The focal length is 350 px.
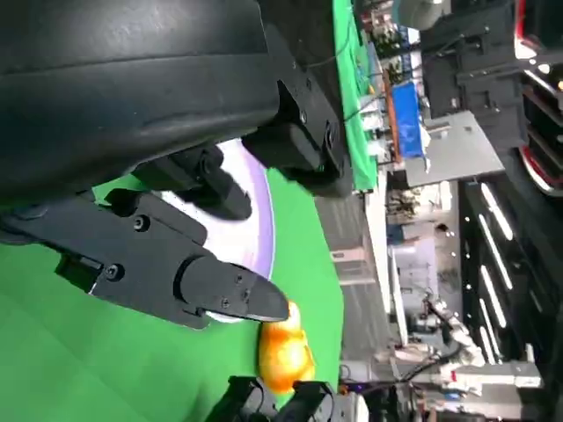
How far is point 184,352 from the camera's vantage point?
263 millimetres

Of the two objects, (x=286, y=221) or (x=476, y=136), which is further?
(x=476, y=136)

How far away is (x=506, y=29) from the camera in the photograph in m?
2.089

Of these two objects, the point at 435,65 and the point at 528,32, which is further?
the point at 528,32

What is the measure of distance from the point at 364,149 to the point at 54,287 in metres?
0.997

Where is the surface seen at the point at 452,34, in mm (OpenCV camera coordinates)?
(1065, -1143, 2194)

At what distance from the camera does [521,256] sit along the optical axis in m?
4.587

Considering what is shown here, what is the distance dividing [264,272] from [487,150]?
53.59 inches

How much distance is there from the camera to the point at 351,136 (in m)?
1.052

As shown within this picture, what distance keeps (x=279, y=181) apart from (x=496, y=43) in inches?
90.02

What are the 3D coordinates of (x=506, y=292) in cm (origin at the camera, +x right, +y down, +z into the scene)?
(300.8, 110.0, 469.0)

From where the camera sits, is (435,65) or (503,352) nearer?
(435,65)

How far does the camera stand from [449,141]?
152.1 cm

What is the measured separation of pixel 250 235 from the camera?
38.7 cm

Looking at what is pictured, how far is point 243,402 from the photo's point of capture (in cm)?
23.8

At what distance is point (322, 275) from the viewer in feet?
2.202

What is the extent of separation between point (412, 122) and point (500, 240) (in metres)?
4.420
